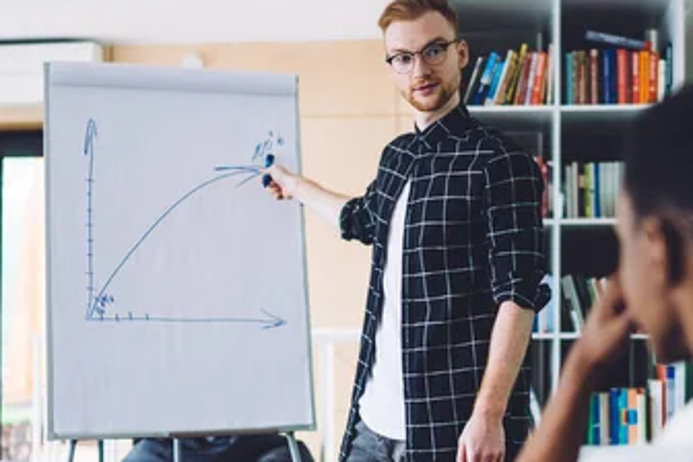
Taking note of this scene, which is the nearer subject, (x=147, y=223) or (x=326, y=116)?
(x=147, y=223)

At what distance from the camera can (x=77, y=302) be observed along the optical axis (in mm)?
1897

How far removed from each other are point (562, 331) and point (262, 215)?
6.06 ft

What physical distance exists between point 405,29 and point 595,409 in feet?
7.23

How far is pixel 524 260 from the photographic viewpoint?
167 cm

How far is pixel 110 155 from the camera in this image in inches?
78.0

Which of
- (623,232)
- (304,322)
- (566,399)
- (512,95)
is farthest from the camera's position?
(512,95)

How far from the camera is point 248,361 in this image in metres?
1.95

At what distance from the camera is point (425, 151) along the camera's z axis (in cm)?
182

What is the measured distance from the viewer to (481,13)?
3.71m

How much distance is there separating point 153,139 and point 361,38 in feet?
9.39

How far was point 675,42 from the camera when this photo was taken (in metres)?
3.62

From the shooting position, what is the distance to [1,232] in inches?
204

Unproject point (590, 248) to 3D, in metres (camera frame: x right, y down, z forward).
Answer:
(0.98, 0.07, 3.70)

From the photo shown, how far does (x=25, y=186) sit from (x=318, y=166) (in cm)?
169

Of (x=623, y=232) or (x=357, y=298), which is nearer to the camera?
(x=623, y=232)

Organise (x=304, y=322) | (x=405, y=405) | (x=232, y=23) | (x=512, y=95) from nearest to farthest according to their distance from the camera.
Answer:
(x=405, y=405) → (x=304, y=322) → (x=512, y=95) → (x=232, y=23)

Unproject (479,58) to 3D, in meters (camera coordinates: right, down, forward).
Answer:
(0.52, -0.67, 3.64)

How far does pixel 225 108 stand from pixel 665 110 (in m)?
1.46

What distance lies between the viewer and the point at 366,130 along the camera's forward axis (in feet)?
15.4

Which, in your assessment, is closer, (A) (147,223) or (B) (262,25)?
(A) (147,223)

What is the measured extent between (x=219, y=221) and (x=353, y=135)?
276cm

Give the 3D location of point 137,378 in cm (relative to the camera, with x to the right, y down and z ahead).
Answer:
(-43, 30, 190)
